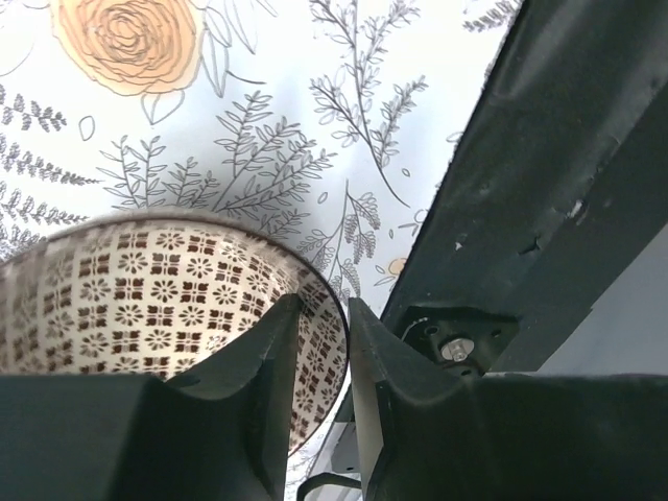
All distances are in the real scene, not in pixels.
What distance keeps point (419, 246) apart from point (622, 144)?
9.0cm

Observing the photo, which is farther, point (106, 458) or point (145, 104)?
point (145, 104)

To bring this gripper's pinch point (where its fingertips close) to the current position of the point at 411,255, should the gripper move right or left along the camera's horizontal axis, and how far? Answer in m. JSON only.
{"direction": "right", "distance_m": 0.041}

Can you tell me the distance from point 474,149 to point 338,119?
0.055 m

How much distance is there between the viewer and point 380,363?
3.33 inches

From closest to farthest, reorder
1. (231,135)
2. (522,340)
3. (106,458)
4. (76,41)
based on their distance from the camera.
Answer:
(106,458) < (76,41) < (231,135) < (522,340)

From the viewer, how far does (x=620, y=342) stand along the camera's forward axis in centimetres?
26.5

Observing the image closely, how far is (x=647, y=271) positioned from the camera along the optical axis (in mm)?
218

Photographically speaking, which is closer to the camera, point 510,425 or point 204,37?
point 510,425

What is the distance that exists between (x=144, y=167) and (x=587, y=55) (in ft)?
0.514

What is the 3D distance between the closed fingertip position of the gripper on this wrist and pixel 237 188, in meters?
0.053

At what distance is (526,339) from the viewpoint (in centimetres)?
24.7

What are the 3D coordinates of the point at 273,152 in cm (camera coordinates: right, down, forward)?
(-1.8, -3.6, 14.6)

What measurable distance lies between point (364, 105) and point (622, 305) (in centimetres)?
20.4

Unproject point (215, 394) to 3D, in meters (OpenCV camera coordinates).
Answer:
(-0.017, 0.021, 0.062)

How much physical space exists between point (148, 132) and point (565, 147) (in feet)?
0.509

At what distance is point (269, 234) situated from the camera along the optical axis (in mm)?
169

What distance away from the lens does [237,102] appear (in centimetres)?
13.3

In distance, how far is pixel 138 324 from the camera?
0.159m

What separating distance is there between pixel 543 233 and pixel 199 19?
166 mm

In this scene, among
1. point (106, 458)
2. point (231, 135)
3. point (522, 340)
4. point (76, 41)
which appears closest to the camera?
point (106, 458)

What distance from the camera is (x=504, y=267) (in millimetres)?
203

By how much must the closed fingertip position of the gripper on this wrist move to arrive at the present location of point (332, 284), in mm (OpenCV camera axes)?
(5, -4, 45)

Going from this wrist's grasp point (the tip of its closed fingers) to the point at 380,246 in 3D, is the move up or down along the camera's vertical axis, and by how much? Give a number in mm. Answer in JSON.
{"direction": "up", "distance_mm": 21}

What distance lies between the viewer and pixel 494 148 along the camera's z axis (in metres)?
0.157

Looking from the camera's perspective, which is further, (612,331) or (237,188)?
(612,331)

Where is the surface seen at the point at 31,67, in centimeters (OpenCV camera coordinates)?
(-8.6, -5.5, 11.9)
